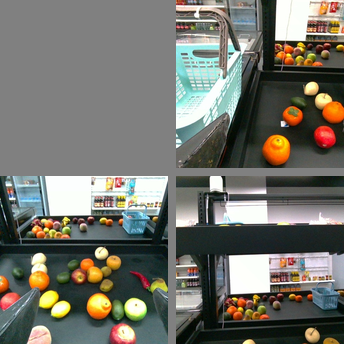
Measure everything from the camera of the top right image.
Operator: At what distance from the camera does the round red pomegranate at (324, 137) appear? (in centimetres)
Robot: 51.7 cm
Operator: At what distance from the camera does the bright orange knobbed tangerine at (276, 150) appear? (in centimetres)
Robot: 45.2 cm
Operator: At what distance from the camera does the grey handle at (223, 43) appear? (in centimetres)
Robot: 26.5 cm
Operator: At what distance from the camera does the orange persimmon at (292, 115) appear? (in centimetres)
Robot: 61.3 cm
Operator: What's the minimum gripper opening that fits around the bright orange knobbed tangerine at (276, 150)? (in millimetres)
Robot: 92 mm
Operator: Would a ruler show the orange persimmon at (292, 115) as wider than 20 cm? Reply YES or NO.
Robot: NO
